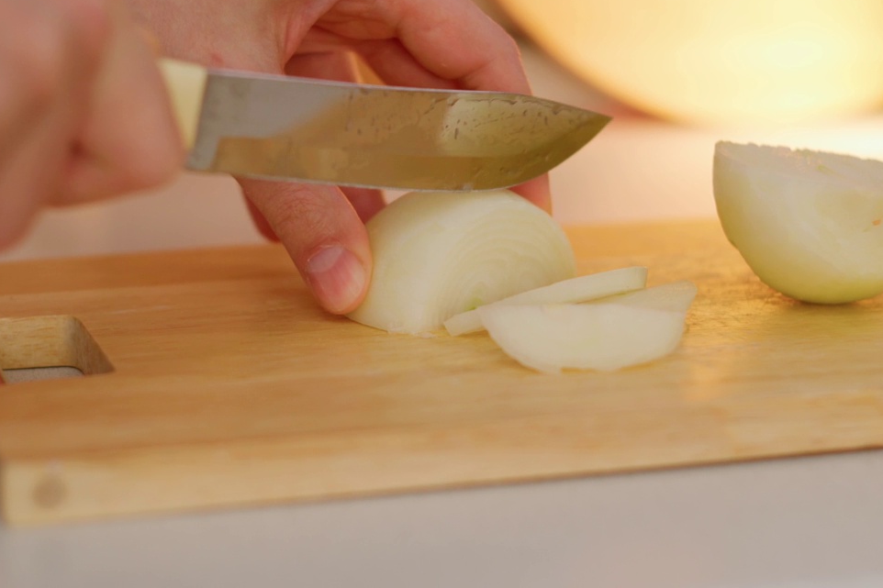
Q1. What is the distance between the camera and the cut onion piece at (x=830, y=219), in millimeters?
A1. 622 mm

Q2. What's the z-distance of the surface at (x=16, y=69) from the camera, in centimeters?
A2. 43 cm

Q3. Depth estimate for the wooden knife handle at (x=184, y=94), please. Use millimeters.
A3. 503 mm

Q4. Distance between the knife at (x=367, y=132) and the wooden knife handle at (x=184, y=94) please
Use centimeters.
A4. 9 cm

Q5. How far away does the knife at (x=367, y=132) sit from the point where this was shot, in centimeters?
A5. 57 cm

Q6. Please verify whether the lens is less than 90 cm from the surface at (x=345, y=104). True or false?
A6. True

